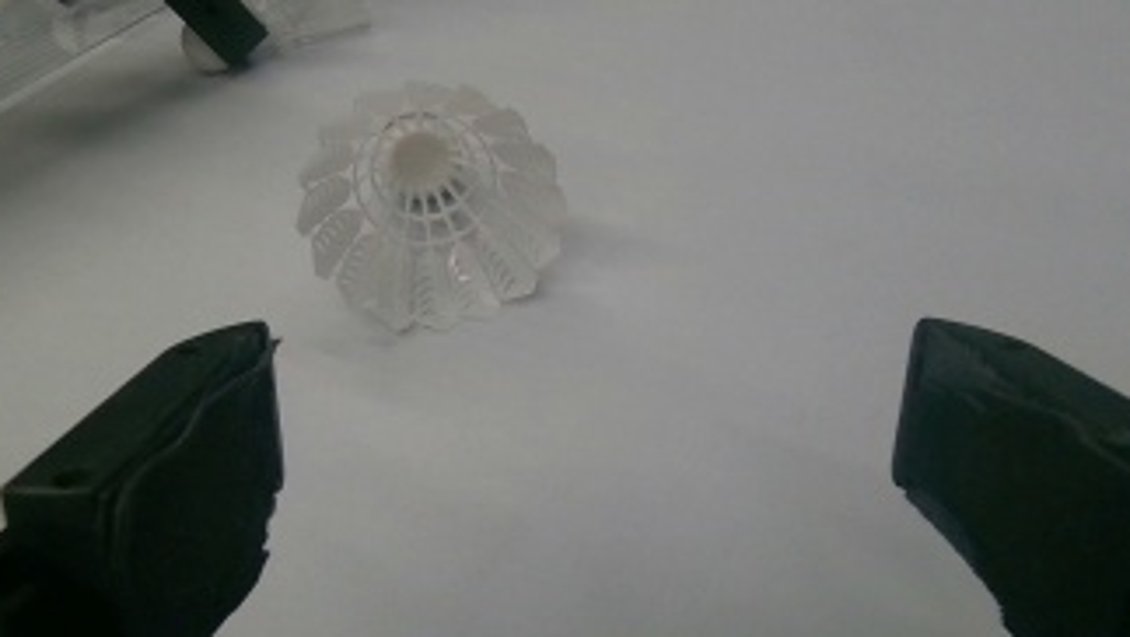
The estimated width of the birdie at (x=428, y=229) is 6.5 cm.
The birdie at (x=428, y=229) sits 19.3 cm from the camera.
